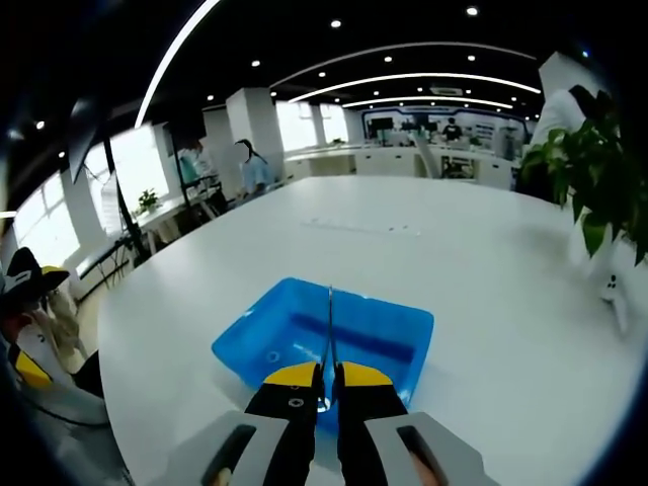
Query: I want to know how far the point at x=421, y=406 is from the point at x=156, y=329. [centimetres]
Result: Roughly 38.4 cm
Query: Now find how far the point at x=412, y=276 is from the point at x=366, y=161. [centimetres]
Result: Roughly 252.7 cm
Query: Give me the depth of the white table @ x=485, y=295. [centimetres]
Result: Roughly 22.7 cm
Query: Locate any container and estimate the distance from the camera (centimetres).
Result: x=389, y=339, 19.4 cm
